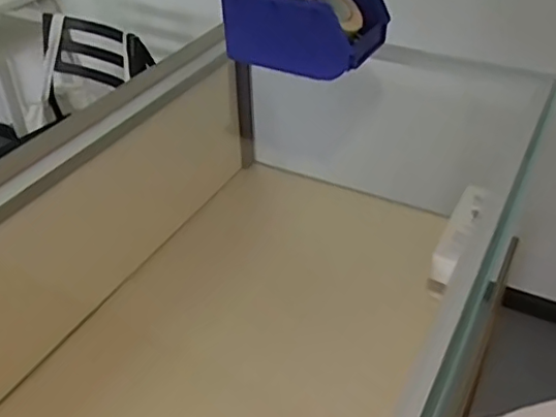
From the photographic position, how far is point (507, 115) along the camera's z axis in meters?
0.86

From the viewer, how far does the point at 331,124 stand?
40.70 inches

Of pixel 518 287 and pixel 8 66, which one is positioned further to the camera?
pixel 8 66

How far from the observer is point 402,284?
1.17 m

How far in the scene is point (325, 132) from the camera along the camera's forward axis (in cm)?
105.1

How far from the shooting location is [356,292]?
121.2 cm

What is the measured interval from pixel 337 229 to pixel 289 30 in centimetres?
47.2

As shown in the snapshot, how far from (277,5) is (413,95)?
27.4 centimetres

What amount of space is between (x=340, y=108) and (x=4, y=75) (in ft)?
5.82

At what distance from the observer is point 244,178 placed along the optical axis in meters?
1.18

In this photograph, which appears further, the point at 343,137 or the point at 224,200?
the point at 224,200

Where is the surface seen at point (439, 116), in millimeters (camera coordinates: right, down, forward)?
(248, -142, 929)

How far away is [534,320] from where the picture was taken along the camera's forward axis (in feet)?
5.59

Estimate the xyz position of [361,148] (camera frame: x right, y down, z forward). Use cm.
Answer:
(14.2, -10.3, 103.6)

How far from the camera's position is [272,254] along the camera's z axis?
1.23m

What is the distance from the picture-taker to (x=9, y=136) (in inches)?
98.16

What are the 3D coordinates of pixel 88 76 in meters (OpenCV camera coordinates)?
(-0.572, -0.397, 1.816)

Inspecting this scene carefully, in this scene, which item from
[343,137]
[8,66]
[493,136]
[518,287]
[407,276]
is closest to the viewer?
[493,136]

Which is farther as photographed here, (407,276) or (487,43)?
(407,276)

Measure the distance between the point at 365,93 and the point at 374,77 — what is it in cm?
3.6

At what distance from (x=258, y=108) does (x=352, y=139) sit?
0.18 m

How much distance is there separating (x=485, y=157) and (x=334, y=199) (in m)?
0.30

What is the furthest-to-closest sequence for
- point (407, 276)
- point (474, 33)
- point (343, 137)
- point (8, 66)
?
point (8, 66)
point (407, 276)
point (343, 137)
point (474, 33)
